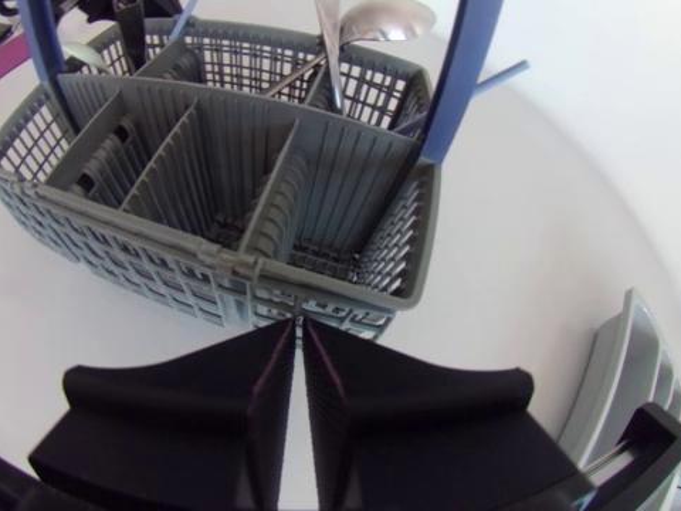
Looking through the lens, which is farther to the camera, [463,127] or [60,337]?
[463,127]

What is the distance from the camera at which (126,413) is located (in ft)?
0.12

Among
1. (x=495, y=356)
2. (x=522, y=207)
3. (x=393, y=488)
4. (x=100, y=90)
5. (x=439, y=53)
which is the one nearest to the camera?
(x=393, y=488)

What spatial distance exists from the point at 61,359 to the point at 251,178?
7.32 inches

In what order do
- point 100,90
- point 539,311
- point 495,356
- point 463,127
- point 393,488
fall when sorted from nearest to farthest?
point 393,488
point 100,90
point 495,356
point 539,311
point 463,127

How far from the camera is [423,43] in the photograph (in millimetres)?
434

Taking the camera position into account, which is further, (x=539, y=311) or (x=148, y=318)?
(x=539, y=311)

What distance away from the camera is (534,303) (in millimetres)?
254

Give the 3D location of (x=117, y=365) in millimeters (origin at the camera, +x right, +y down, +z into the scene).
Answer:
(-141, 74, 163)

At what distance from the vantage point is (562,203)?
0.33m

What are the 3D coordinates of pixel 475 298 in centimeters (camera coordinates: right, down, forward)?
(10.9, 3.5, 24.2)

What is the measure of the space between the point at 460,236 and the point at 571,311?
149 mm

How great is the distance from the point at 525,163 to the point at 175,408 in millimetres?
417

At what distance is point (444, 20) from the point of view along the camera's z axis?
0.44m

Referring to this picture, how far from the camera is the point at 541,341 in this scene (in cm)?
23.8

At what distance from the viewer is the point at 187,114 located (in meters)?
0.14

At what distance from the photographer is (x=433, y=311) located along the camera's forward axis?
0.753ft

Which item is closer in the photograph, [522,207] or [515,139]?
[522,207]

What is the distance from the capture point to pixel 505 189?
308mm

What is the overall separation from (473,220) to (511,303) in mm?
82

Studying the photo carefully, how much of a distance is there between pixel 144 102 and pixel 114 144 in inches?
1.20

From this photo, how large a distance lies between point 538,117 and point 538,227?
0.826 ft

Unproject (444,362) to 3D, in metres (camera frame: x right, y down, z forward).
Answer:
(0.076, 0.076, 0.214)
